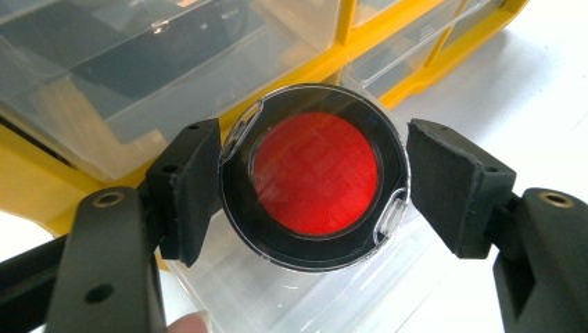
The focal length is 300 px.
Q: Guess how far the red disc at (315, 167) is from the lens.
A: Depth: 88 mm.
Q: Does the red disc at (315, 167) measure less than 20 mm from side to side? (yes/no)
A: no
